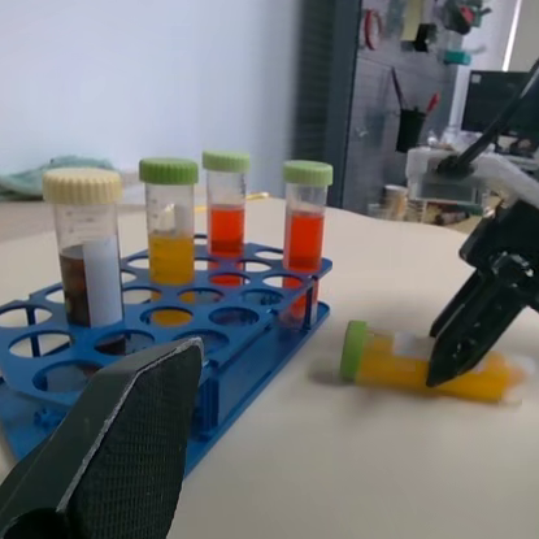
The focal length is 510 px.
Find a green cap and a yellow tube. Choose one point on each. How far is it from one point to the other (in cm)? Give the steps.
Green cap: at (166, 172), depth ≈ 29.1 cm
Yellow tube: at (377, 357), depth ≈ 31.9 cm
Gap in the image plane ≈ 16.4 cm
Depth gap = 31.9 - 29.1 = 2.8 cm
Total distance = sqrt(gap in the image plane^2 + depth gap^2) = sqrt(16.4^2 + 2.8^2) = 16.6 cm
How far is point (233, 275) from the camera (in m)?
0.354
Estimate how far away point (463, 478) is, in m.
0.243
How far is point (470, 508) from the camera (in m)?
0.225
